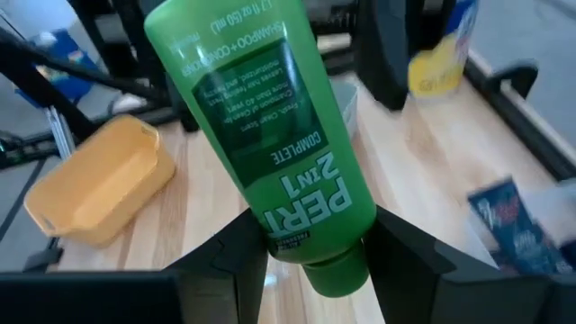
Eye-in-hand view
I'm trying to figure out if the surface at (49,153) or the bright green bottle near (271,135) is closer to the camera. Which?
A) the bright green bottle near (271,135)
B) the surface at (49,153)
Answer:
A) the bright green bottle near (271,135)
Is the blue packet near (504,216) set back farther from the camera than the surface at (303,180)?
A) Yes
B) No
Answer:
A) Yes
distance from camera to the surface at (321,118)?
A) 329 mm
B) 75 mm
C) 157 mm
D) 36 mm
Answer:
B) 75 mm
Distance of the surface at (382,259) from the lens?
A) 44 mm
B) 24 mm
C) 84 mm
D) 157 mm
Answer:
C) 84 mm
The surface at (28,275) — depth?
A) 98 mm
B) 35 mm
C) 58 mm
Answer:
B) 35 mm
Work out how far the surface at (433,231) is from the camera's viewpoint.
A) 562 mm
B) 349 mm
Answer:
B) 349 mm
